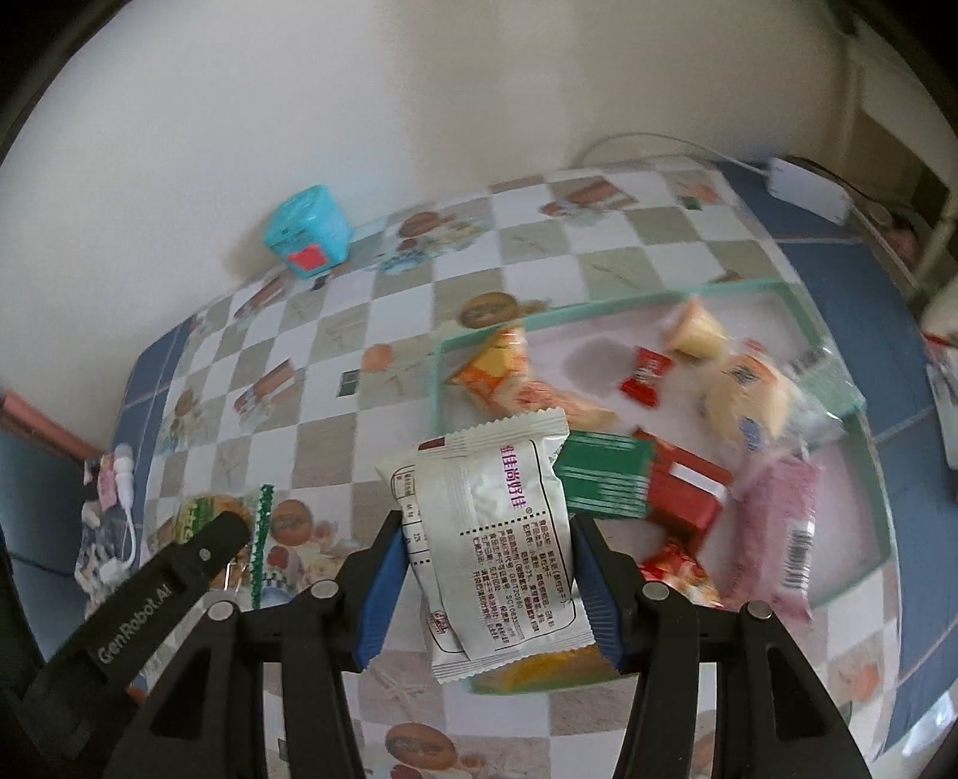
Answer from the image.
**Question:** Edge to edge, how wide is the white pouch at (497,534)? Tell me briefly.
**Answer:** The white pouch at (497,534): about 4.9 centimeters.

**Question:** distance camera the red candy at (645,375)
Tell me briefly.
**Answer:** 22.6 centimeters from the camera.

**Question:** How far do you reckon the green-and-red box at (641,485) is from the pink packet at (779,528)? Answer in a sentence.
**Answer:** It comes to 8.7 centimeters.

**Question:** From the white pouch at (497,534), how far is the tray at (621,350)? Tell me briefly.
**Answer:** About 19.6 centimeters apart.

